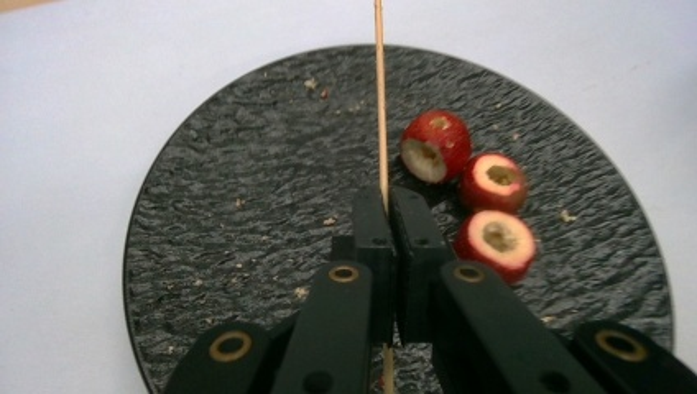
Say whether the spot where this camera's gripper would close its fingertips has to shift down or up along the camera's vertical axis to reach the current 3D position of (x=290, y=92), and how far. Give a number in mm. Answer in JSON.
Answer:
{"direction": "up", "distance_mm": 59}

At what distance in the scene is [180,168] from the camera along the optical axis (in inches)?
5.77

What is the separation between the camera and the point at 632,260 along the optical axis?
0.465 ft

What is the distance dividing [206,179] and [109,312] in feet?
0.21

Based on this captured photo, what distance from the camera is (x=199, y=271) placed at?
129 mm

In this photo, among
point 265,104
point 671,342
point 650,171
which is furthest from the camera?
point 650,171

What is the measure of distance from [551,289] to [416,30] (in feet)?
0.62

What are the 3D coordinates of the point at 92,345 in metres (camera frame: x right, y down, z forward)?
(-0.094, 0.055, 0.130)

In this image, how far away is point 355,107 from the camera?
0.601ft

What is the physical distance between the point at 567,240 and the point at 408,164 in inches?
2.97

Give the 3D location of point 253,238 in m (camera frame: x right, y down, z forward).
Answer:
(-0.037, 0.017, 0.142)

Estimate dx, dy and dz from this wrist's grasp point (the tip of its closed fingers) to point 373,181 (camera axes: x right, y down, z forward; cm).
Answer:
(0.2, -1.4, 5.3)

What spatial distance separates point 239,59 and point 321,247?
13.8 cm

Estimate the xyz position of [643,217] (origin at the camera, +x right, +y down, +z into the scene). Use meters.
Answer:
(0.126, 0.009, 0.150)

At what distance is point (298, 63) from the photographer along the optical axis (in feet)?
0.61

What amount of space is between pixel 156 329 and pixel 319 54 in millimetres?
148

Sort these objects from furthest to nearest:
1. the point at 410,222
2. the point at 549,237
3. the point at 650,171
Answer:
1. the point at 650,171
2. the point at 549,237
3. the point at 410,222

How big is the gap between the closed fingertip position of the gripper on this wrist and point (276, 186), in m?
0.06

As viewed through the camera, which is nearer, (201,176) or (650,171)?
(201,176)

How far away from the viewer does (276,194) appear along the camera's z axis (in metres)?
0.15

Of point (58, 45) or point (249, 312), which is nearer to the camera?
point (249, 312)

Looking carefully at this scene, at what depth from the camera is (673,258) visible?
167mm

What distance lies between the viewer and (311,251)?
0.14 metres

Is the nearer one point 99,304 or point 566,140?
point 99,304

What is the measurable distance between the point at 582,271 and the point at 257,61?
0.20 metres

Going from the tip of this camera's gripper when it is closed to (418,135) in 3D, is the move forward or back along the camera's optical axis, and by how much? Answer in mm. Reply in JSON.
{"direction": "forward", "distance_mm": 36}

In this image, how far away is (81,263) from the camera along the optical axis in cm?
14.5
